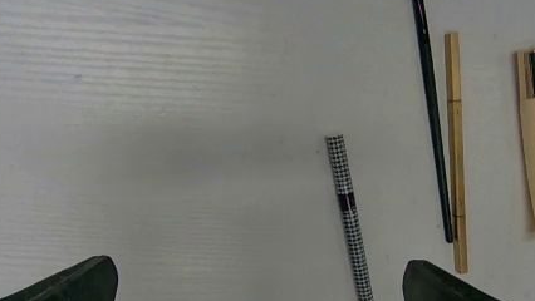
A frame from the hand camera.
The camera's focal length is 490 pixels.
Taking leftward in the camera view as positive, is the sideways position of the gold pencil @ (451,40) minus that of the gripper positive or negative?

Negative.

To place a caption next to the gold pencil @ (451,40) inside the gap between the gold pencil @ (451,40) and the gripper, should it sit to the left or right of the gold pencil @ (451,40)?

Left.

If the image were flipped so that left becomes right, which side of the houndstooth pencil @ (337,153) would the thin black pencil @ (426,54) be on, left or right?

Left.

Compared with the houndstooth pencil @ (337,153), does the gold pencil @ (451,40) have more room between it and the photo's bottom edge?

Yes.

